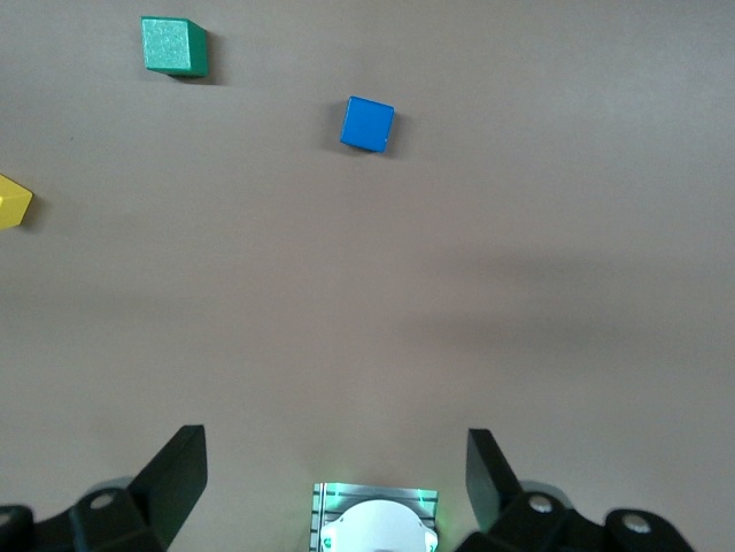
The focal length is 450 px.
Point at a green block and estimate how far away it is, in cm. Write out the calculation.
Pixel: (175, 43)
Opposite edges: (142, 46), (206, 46)
Apparent span = 206 - 142 = 64 px
True span ~ 6.4 cm
Distance from the camera = focal length * true span / apparent span = 450 * 6.4 / 64 = 45.0 cm
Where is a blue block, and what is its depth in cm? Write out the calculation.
Pixel: (369, 120)
Opposite edges: (361, 147), (372, 101)
Apparent span = sqrt((372 - 361)**2 + (147 - 101)**2) = 47 px
True span ~ 4.9 cm
Distance from the camera = focal length * true span / apparent span = 450 * 4.9 / 47 = 46.9 cm
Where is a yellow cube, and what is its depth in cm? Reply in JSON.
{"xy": [14, 196], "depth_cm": 51.7}
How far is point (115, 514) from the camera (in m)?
0.102
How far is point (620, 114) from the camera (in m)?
0.529
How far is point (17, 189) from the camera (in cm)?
53.6
